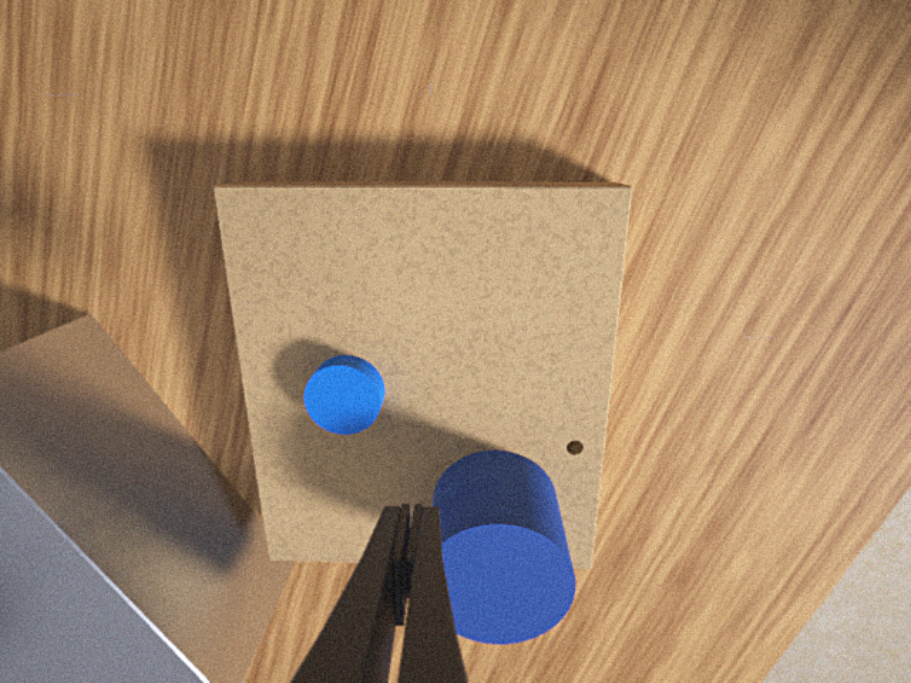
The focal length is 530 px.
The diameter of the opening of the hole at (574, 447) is 0.2 inches.
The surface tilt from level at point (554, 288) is 0 deg.
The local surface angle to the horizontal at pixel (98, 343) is 90 deg.
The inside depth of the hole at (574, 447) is 0.3 inches.
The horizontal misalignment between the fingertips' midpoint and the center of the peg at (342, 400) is 1.0 inches.
